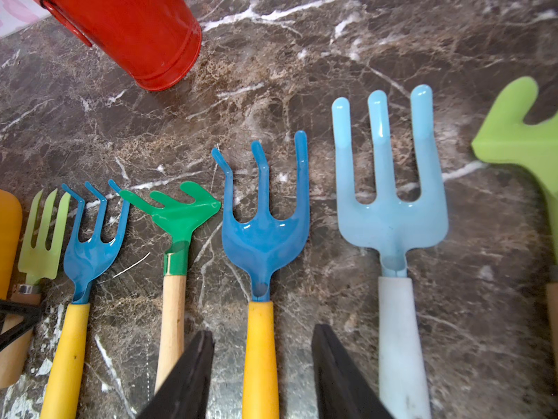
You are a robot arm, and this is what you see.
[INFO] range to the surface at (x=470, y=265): 6 inches
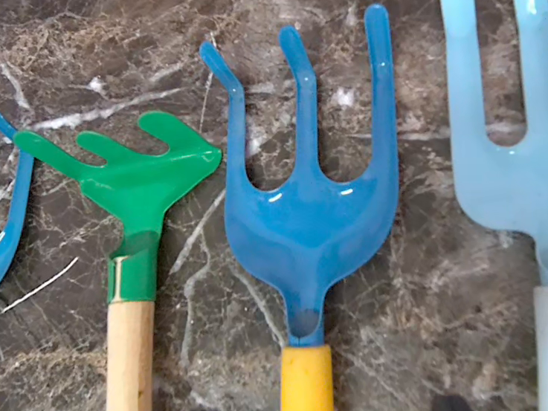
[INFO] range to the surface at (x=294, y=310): 7 inches
